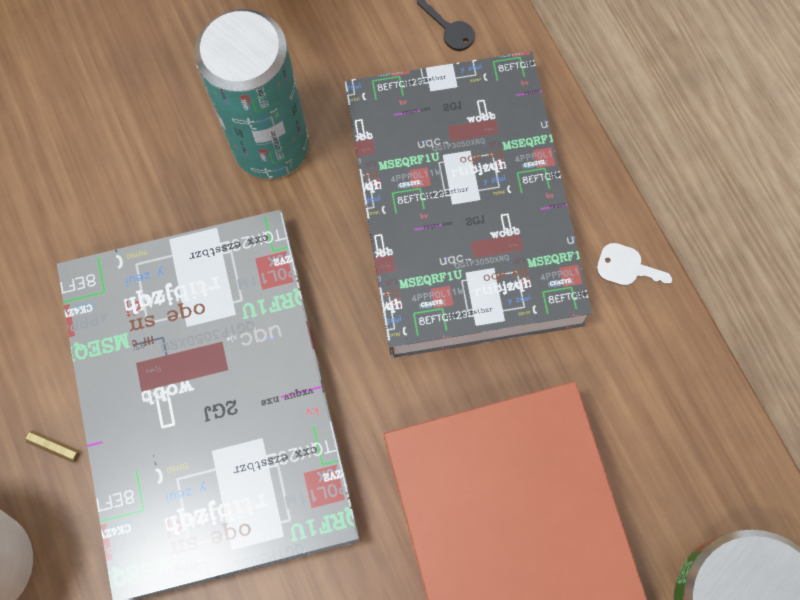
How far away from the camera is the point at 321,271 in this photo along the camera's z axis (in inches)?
27.69

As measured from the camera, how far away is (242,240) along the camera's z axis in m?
0.682

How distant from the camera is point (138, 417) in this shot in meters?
0.650

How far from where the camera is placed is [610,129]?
141.6 centimetres

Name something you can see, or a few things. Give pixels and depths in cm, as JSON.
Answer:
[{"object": "can", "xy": [253, 91], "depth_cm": 60.1}, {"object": "key", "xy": [452, 29], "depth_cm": 75.0}]

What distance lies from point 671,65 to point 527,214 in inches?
33.71

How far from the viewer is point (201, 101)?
0.741 m

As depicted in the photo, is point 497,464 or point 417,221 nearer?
point 497,464

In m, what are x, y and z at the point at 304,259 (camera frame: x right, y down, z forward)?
(-0.064, -0.027, 0.706)

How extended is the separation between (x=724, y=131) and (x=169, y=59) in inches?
35.14

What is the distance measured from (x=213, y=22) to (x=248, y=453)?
0.256 metres

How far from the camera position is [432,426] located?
0.631 meters

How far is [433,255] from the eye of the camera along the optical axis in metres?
0.674

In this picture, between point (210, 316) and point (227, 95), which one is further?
point (210, 316)

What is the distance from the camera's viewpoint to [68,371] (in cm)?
68.7

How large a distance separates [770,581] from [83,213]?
0.495 m

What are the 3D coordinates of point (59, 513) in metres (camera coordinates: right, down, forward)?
(-0.213, 0.134, 0.661)

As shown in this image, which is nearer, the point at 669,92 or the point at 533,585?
the point at 533,585
